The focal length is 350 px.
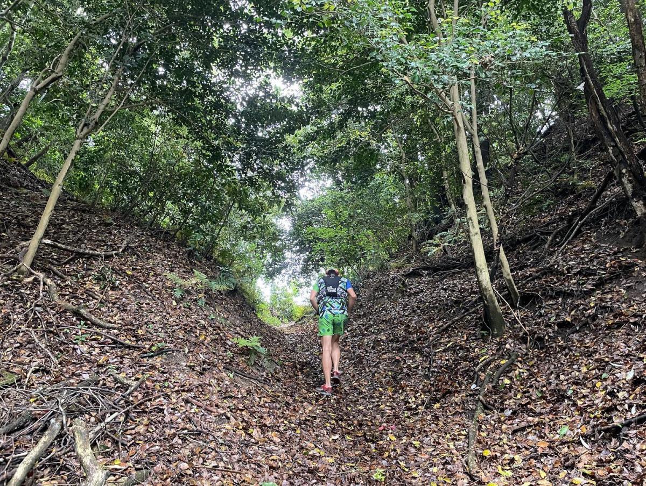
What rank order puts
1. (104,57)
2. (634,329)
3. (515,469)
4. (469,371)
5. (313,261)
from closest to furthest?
(515,469), (634,329), (469,371), (104,57), (313,261)

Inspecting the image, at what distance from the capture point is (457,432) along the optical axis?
14.4 feet

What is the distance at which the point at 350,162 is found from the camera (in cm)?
1255

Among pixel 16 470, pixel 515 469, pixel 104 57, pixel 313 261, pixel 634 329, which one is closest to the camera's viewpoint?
pixel 16 470

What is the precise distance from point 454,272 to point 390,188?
4.57 metres

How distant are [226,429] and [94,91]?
6833 millimetres

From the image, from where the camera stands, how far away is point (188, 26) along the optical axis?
743 centimetres

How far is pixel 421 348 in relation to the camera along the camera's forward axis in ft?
23.3

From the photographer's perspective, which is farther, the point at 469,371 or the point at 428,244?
the point at 428,244

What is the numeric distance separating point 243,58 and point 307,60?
152 cm

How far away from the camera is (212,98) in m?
8.74

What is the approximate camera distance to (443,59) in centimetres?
500

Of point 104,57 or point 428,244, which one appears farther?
point 428,244

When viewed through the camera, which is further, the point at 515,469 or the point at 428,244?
the point at 428,244

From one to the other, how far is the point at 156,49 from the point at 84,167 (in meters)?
4.16

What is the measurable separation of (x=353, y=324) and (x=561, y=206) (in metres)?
6.80

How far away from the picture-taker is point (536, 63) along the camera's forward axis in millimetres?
5430

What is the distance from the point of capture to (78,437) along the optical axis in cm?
300

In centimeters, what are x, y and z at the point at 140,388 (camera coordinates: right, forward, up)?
(-209, 400, -167)

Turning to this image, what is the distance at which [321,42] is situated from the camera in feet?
26.4

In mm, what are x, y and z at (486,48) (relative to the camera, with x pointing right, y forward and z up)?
(2280, 4879, 2723)

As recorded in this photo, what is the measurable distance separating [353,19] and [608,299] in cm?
557

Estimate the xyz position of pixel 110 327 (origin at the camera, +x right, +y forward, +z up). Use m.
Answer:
(-3.09, 5.09, -1.23)
